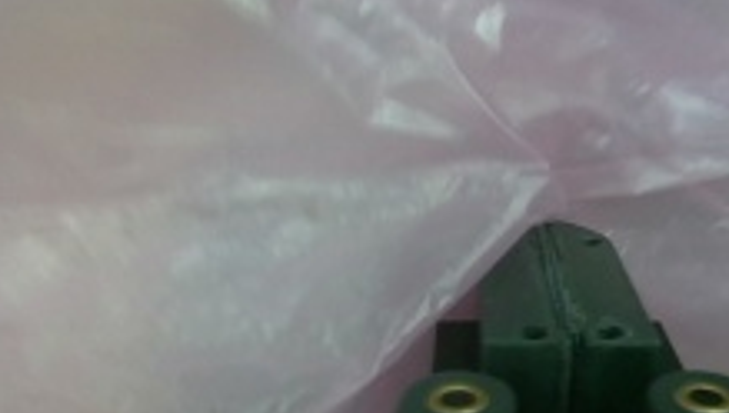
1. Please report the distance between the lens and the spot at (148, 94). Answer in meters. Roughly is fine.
roughly 0.19 meters
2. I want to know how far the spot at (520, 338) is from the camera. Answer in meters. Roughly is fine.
roughly 0.08 meters
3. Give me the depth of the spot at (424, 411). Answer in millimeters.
roughly 71 millimeters
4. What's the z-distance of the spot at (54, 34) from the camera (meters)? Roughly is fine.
roughly 0.20 meters
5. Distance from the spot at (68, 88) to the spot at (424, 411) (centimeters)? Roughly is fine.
roughly 16 centimeters
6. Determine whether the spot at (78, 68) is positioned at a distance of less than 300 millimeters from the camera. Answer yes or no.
yes
